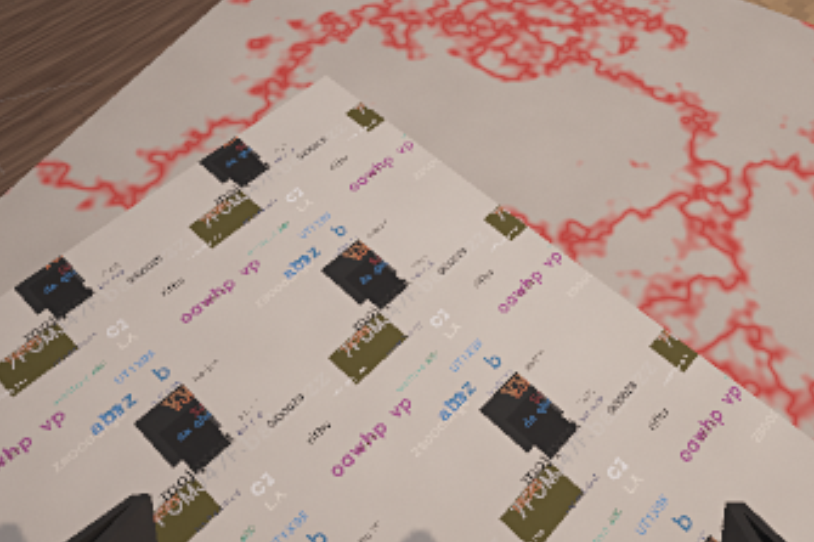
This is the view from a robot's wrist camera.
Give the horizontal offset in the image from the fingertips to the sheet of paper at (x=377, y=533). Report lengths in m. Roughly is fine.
0.02 to the left
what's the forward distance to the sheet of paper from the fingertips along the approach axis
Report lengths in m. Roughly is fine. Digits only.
0.05
